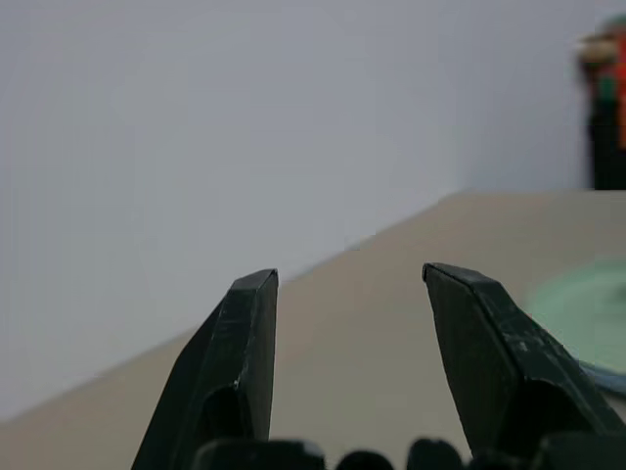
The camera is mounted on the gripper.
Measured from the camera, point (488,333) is 0.068 m away.
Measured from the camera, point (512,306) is 0.072 m away.
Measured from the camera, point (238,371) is 0.061 m away.
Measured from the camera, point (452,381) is 0.086 m away.
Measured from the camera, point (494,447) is 0.068 m away.
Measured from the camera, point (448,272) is 0.090 m away.
